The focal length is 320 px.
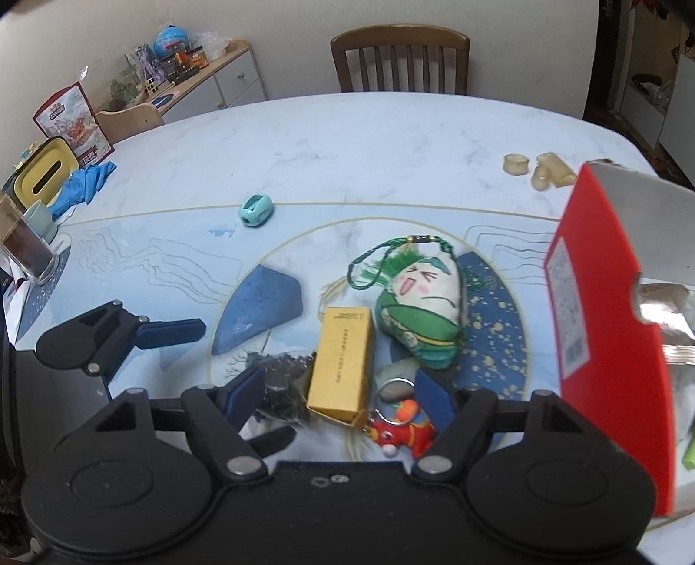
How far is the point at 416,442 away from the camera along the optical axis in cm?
17.9

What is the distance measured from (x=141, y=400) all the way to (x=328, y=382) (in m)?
0.125

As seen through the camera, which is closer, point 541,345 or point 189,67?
point 541,345

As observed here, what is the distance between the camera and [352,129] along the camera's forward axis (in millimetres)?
409

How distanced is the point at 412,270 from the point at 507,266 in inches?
4.40

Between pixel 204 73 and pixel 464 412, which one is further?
pixel 204 73

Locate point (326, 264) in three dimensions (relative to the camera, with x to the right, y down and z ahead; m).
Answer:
(-0.013, -0.028, 0.282)

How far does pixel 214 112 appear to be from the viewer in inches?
22.05

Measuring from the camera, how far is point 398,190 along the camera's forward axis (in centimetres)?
32.3

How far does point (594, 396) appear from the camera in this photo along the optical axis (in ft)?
0.451

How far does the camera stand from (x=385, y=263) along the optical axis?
0.266 m

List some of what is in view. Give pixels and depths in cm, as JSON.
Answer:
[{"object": "marble counter", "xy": [348, 143], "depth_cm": 38.9}, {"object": "green plush charm", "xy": [419, 313], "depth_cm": 18.1}, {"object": "yellow cardboard box", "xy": [343, 359], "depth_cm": 19.5}]

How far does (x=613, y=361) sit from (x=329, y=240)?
0.815 feet

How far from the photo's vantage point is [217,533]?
0.038m

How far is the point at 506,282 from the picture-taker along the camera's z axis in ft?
0.796

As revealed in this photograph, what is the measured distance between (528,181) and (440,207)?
12.3 centimetres

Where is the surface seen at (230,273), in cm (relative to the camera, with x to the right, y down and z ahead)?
(-10.5, -2.3, 29.6)

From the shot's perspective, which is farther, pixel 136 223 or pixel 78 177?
pixel 78 177
